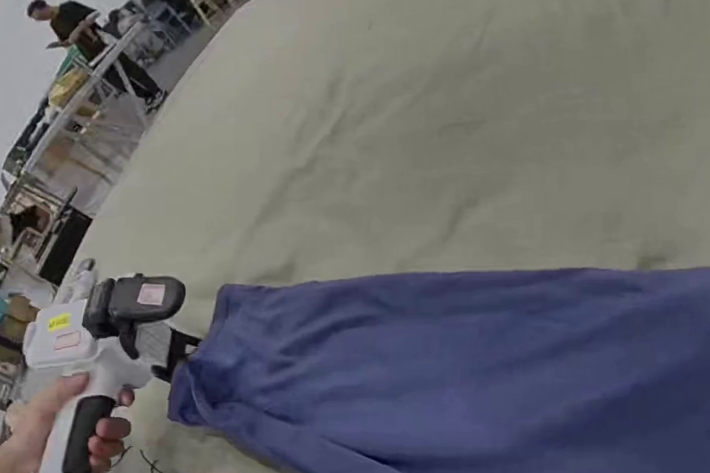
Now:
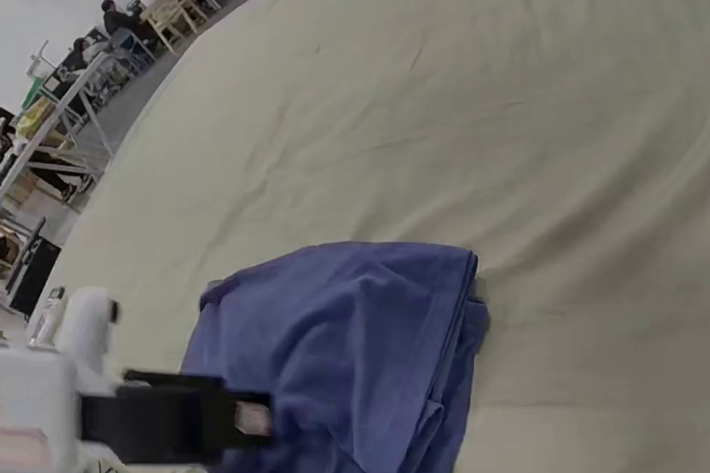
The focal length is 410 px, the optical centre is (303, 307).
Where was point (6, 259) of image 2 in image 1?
[36, 228]
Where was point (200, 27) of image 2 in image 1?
[238, 1]
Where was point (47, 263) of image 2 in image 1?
[77, 234]
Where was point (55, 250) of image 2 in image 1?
[86, 220]
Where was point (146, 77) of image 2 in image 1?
[182, 50]
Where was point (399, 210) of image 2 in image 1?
[464, 198]
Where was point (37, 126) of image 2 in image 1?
[71, 94]
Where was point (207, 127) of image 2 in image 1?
[249, 100]
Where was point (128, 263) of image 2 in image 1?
[162, 237]
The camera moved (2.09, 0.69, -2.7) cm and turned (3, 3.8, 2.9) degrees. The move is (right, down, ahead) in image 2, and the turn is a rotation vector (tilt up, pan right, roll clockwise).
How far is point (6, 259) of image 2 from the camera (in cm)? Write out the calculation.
Match in image 1: (36, 228)
Lens distortion: too large to triangulate
Depth by eye ≈ 344.3 cm
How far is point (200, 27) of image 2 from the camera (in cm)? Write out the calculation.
Match in image 1: (238, 1)
Lens distortion: too large to triangulate
Depth by eye ≈ 444.1 cm
